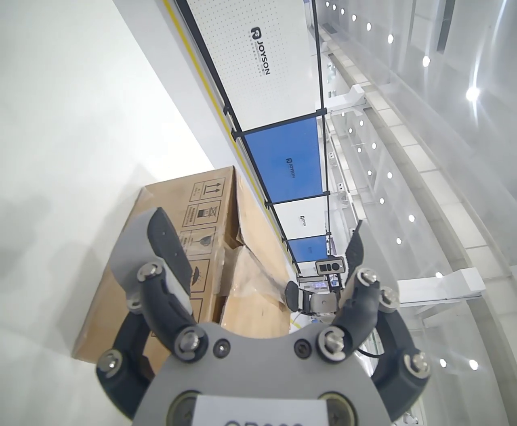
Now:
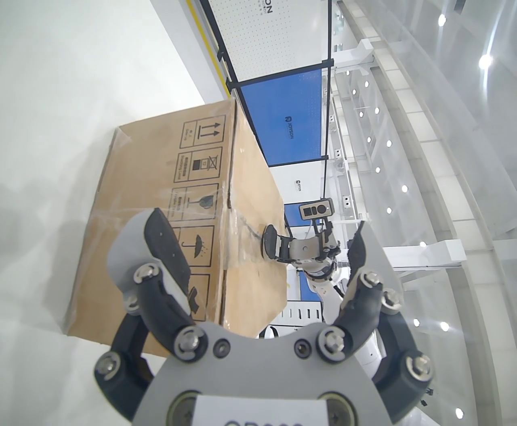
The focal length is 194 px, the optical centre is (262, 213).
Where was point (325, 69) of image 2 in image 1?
[320, 116]
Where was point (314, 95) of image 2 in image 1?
[312, 139]
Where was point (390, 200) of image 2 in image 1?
[399, 231]
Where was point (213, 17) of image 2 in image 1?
[219, 79]
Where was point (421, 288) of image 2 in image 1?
[444, 324]
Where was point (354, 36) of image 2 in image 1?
[346, 83]
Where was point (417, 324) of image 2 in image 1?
[443, 365]
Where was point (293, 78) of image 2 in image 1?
[291, 125]
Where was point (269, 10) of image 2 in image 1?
[267, 72]
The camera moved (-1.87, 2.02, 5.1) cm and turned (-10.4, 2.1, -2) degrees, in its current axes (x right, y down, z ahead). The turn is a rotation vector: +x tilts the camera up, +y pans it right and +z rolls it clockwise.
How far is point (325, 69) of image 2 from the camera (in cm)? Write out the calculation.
Same point in image 1: (320, 116)
Lens distortion: too large to triangulate
Depth ≈ 196.9 cm
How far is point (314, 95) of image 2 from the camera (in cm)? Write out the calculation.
Same point in image 1: (312, 139)
Lens distortion: small
With the camera's turn undone = (312, 139) rotated by (10.4, -2.1, 2) degrees = (312, 98)
Parallax in y = 98 - 95 = 3 px, too small to triangulate
Depth ≈ 219.1 cm
